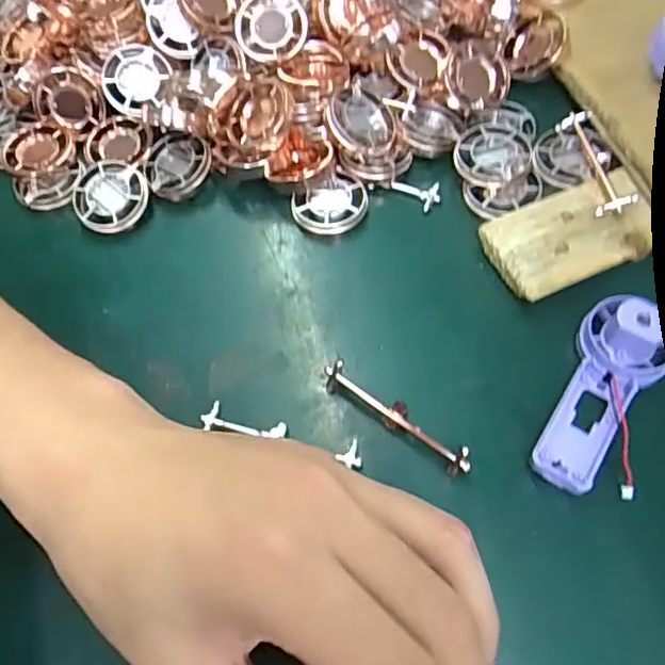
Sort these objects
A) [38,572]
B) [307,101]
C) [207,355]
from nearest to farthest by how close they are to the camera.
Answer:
[38,572] → [207,355] → [307,101]

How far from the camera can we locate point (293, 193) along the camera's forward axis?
0.324 meters

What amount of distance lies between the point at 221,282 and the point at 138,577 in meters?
0.181

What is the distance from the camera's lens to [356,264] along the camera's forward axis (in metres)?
0.313

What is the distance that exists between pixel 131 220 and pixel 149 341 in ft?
0.234

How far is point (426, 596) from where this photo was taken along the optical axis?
156mm

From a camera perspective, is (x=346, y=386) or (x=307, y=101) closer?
(x=346, y=386)

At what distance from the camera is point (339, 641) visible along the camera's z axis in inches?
5.63

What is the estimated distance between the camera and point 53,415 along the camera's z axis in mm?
193

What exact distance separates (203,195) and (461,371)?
0.176 m

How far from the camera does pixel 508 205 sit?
1.019ft

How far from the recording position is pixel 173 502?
163 millimetres

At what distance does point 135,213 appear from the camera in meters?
0.326

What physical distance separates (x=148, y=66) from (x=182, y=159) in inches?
2.60

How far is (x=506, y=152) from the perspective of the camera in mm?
320

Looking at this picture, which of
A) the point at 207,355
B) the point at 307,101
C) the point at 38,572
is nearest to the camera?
the point at 38,572

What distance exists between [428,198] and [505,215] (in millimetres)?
42

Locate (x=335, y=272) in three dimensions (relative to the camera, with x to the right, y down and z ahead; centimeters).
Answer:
(0.1, -3.1, 31.2)

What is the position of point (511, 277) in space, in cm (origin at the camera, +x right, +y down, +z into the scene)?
(8.4, -2.6, 29.0)

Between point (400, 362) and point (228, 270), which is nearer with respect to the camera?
point (400, 362)

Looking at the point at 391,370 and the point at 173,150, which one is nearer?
the point at 391,370

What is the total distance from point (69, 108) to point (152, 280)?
5.05 inches

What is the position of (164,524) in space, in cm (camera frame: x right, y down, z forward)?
(-4.3, 5.0, 15.9)
